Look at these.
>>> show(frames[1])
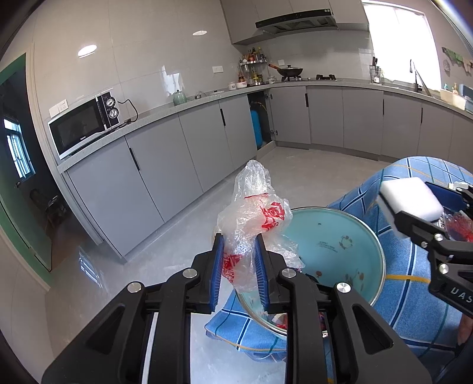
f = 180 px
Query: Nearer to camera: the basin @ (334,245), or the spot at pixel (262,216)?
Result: the spot at pixel (262,216)
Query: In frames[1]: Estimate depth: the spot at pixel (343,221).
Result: around 27 cm
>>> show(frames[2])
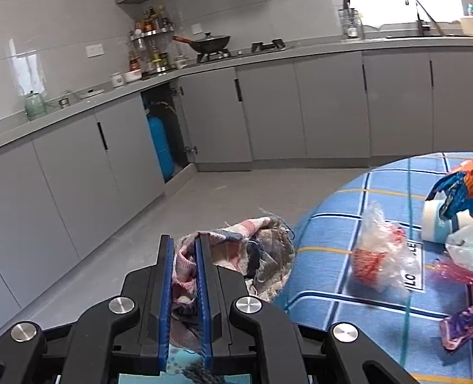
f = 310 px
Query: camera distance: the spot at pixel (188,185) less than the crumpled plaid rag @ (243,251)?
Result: no
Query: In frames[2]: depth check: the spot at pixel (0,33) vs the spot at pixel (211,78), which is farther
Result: the spot at pixel (211,78)
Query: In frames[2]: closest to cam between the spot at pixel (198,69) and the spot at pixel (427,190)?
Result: the spot at pixel (427,190)
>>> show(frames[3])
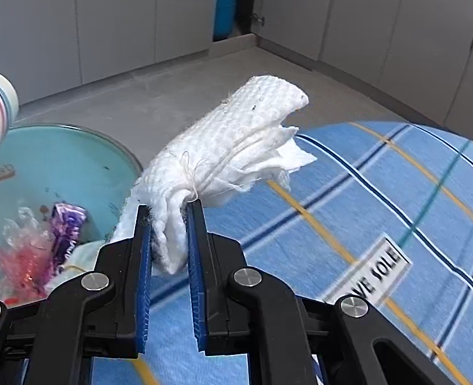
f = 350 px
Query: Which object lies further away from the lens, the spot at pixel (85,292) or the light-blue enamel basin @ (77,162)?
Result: the light-blue enamel basin @ (77,162)
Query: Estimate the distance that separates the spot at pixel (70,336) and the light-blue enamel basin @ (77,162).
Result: around 33 cm
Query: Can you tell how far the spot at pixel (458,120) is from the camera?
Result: around 152 cm
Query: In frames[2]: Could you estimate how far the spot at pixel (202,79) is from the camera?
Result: around 203 cm
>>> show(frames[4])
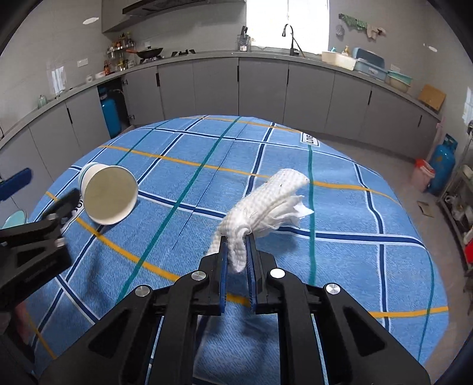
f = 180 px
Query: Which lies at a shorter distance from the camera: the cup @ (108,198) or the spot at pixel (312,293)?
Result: the spot at pixel (312,293)
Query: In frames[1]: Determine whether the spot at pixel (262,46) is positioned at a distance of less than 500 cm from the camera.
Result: yes
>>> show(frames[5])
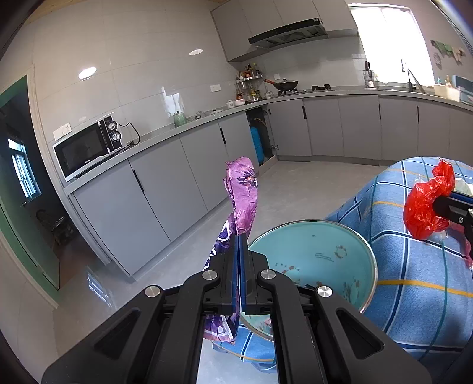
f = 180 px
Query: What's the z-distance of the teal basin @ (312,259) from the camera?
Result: around 34 cm
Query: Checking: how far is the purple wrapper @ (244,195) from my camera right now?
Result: around 16 cm
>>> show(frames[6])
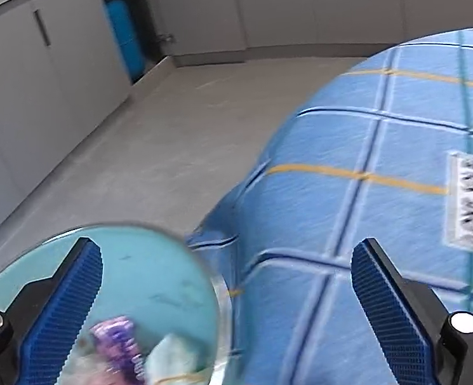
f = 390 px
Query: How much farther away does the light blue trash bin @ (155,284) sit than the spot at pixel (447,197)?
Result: around 10 cm
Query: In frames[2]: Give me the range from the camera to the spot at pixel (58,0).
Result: around 165 cm
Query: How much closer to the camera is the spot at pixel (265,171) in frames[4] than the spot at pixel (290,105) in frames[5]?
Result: 151 cm
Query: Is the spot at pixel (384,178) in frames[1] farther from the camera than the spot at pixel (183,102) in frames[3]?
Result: no
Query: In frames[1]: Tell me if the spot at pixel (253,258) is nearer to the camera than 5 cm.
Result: no
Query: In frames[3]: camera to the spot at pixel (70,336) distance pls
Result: around 6 cm
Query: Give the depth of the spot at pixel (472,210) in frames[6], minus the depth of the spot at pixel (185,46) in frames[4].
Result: -140 cm
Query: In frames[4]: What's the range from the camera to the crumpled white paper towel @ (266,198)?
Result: around 13 cm
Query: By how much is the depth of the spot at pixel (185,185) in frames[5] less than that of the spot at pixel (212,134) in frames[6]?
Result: 27 cm
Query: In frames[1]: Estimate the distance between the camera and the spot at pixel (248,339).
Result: around 32 cm
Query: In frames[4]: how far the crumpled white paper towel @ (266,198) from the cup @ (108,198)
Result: around 17 cm
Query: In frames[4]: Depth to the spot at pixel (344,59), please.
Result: around 108 cm
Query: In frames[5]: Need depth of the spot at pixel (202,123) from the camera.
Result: around 128 cm
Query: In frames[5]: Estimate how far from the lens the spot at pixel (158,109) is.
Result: around 154 cm
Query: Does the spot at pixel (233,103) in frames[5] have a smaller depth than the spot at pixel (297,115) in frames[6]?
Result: no
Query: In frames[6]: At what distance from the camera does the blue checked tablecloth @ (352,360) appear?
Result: around 16 cm
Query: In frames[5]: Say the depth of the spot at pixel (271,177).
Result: around 190 cm
